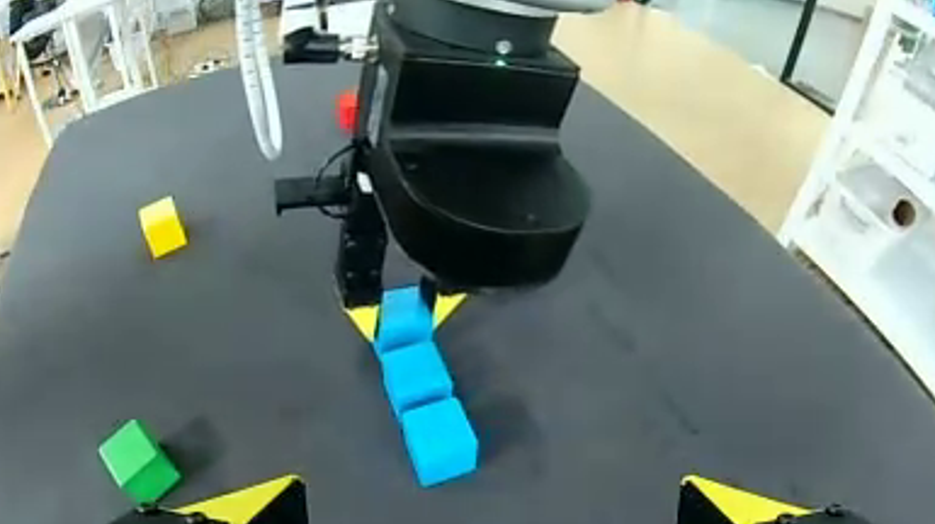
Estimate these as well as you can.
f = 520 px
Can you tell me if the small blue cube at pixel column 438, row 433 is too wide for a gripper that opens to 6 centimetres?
No.
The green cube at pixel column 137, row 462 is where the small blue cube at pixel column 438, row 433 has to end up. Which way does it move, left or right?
Left.
